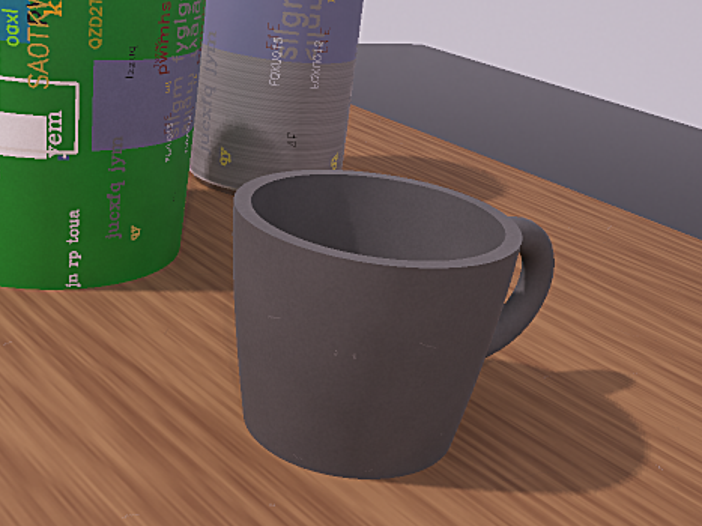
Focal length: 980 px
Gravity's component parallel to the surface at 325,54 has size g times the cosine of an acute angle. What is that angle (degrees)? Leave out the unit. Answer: 0
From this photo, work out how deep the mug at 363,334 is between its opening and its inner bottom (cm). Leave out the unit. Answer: 5.7
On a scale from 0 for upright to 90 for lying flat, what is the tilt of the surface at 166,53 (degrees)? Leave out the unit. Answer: 2
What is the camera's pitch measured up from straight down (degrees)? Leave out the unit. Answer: 69
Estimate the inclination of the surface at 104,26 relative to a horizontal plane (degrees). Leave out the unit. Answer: 89
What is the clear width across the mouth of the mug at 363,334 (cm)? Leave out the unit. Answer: 6.6
